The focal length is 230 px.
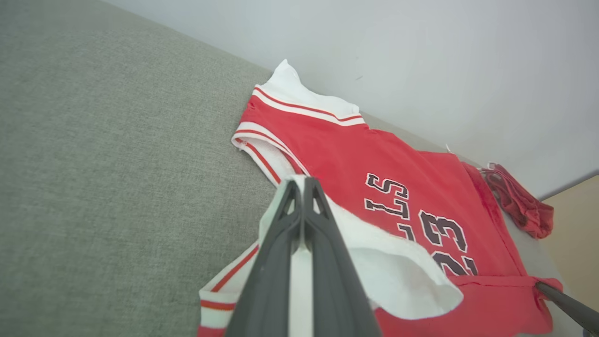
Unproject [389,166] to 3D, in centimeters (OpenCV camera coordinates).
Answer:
(11.5, -1.6, 29.2)

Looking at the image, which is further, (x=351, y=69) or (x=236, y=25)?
(x=351, y=69)

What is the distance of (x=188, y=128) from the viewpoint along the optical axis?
0.187 metres

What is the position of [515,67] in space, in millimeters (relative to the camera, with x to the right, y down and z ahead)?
(534, -277, 534)

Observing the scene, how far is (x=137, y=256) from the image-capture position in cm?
12.2

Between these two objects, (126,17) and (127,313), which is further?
(126,17)

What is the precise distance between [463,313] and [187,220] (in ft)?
0.859

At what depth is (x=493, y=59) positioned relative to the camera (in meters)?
0.513

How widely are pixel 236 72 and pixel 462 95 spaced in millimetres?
597

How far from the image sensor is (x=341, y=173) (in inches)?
9.27

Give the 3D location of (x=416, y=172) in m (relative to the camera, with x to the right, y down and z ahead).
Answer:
(0.160, -0.010, 0.311)

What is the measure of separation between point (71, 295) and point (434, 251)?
0.290m

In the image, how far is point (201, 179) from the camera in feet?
0.542

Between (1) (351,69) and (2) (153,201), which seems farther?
(1) (351,69)

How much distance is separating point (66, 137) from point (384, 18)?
1.688ft

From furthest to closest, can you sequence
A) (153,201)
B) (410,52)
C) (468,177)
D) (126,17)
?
(410,52)
(468,177)
(126,17)
(153,201)

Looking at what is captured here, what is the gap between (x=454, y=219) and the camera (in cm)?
29.5

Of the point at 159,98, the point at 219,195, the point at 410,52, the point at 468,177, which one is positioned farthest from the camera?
the point at 410,52

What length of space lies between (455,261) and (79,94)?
1.248ft

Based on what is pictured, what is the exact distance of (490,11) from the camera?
432mm

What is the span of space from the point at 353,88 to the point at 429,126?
11.16 inches

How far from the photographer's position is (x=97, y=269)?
11.1cm

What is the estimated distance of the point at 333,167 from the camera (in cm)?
23.4
